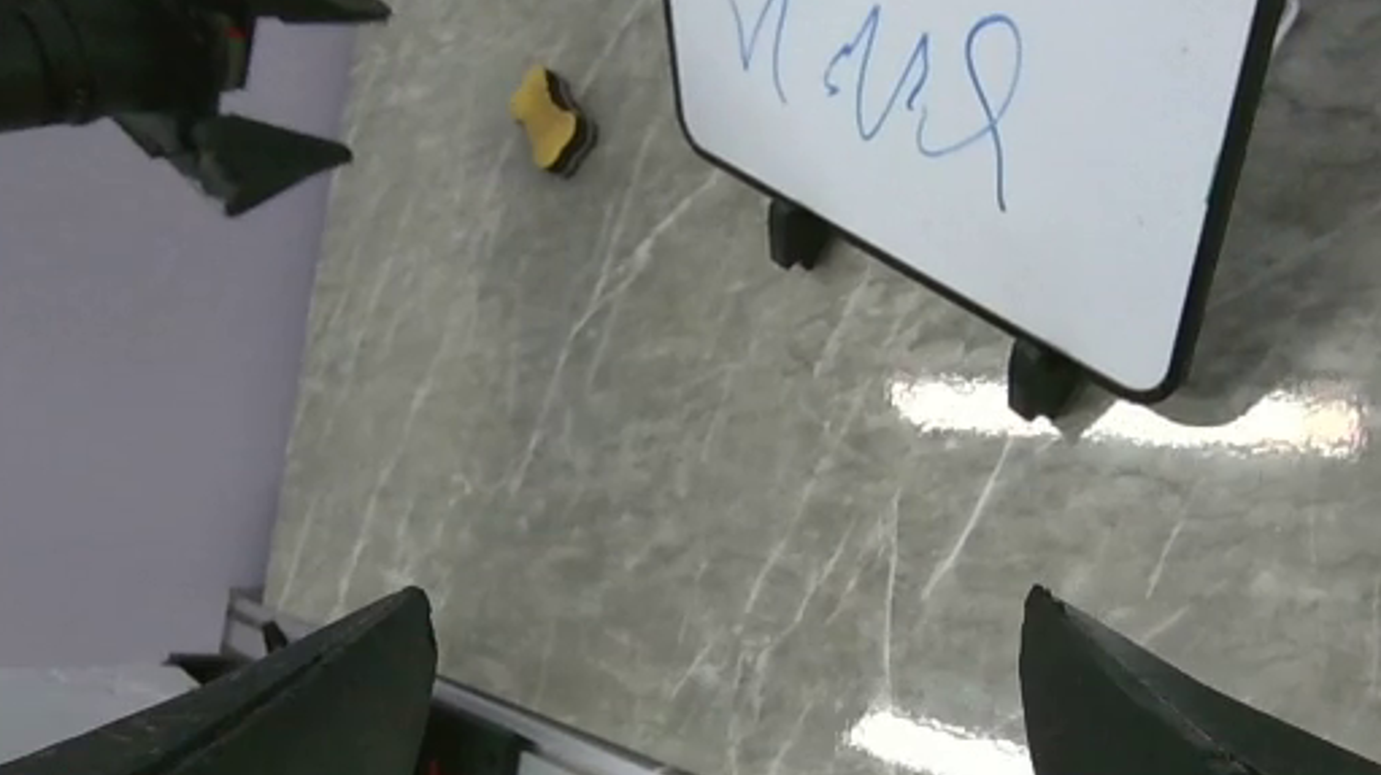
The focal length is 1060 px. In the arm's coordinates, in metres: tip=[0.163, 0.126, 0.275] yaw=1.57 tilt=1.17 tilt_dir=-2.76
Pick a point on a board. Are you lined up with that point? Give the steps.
Board: at (987, 52)
Going straight down, the gripper lands at: (1300, 634)
Error right in the image ≈ -0.058 m
Error up in the image ≈ 0.191 m
Image right, in the arm's axes = (cos(yaw), sin(yaw)) = (cos(1.57), sin(1.57)) = (0.001, 1.000)
Image up, in the arm's axes = (-sin(yaw), cos(yaw)) = (-1.000, 0.001)
Move = error right · image right + error up · image up = -0.058 · (0.001, 1.000) + 0.191 · (-1.000, 0.001) = (-0.191, -0.058) m
Target = tip + move = (0.163, 0.126) + (-0.191, -0.058) = (-0.028, 0.068) m
Length of the move = √((-0.191)² + (-0.058)²) = 0.200 m
Lined up (within 0.02 m)? 0.200 ≥ 0.02, so no
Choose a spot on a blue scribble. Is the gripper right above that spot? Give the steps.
Blue scribble: at (776, 6)
Going straight down, the gripper lands at: (1300, 634)
Error right in the image ≈ -0.156 m
Error up in the image ≈ 0.254 m
Image right, in the arm's axes = (cos(yaw), sin(yaw)) = (cos(1.57), sin(1.57)) = (0.001, 1.000)
Image up, in the arm's axes = (-sin(yaw), cos(yaw)) = (-1.000, 0.001)
Move = error right · image right + error up · image up = -0.156 · (0.001, 1.000) + 0.254 · (-1.000, 0.001) = (-0.254, -0.156) m
Target = tip + move = (0.163, 0.126) + (-0.254, -0.156) = (-0.091, -0.030) m
Length of the move = √((-0.254)² + (-0.156)²) = 0.298 m
Lined up (within 0.02 m)? 0.298 ≥ 0.02, so no
